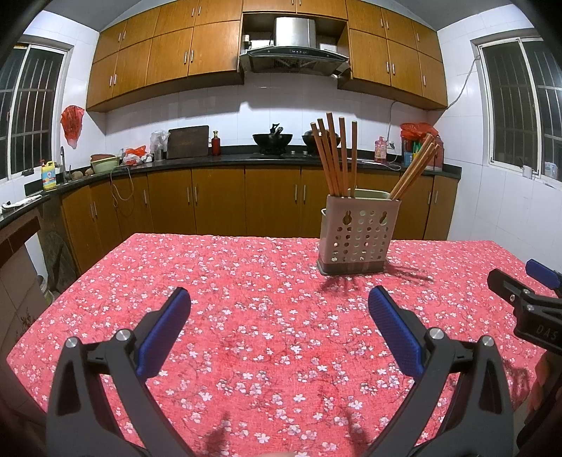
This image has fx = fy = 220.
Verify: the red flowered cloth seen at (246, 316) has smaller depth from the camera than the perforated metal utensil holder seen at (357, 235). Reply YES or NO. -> YES
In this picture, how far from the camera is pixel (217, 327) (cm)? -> About 24.7 centimeters
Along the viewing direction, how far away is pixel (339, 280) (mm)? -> About 354 millimeters
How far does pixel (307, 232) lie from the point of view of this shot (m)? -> About 1.577 meters
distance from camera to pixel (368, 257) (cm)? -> About 36.5 centimeters
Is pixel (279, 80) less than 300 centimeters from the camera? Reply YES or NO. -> YES
